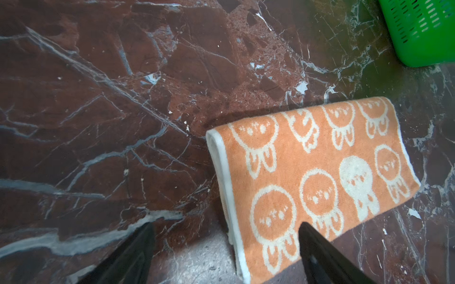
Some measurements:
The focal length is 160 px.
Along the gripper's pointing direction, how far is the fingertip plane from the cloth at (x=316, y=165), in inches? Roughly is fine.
3

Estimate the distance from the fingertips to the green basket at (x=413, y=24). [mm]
408

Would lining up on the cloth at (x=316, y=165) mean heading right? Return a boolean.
True

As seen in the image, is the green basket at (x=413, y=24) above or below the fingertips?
Above

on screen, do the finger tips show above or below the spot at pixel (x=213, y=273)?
Above

